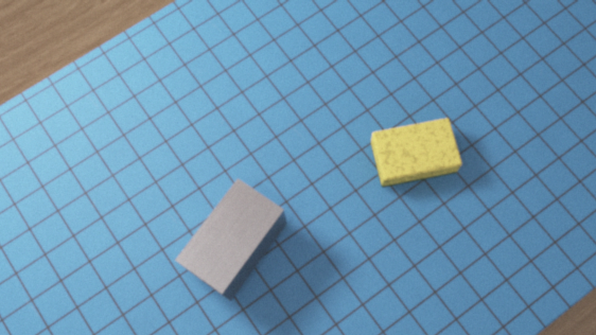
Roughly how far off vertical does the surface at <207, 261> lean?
roughly 90°

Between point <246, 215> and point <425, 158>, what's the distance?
roughly 21.8 centimeters

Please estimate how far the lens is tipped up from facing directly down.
roughly 19°

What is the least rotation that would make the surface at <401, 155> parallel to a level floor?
roughly 0°

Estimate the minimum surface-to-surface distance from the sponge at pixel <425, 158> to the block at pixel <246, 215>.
roughly 12.1 centimeters

